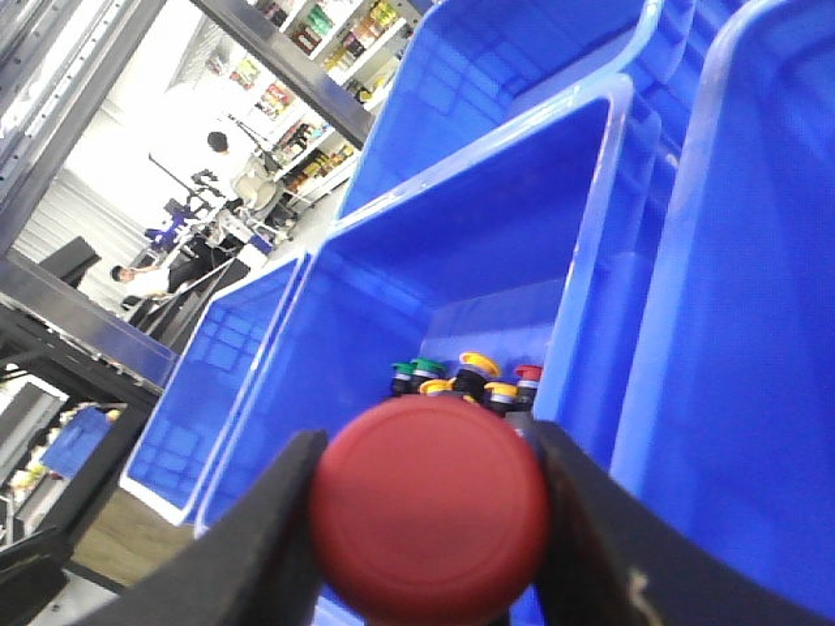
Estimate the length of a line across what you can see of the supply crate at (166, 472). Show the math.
Physical size ≈ 32.4 cm
Edges: (152, 506), (254, 279)
Size in pixels = sqrt((254 - 152)^2 + (506 - 279)^2) = 249 px
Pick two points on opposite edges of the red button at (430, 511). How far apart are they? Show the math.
Physical size ≈ 3.5 cm
Edges: (311, 511), (548, 511)
Size in pixels = 548 - 311 = 237 px
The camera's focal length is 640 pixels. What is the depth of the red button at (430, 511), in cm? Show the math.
Depth = focal length * physical size / size in pixels = 640 * 3.5 / 237 = 9.5 cm
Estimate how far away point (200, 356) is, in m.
1.069
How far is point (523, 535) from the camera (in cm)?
9.4
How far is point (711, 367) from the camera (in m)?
0.257
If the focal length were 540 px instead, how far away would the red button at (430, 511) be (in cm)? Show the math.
Depth = focal length * physical size / size in pixels = 540 * 3.5 / 237 = 8.0 cm
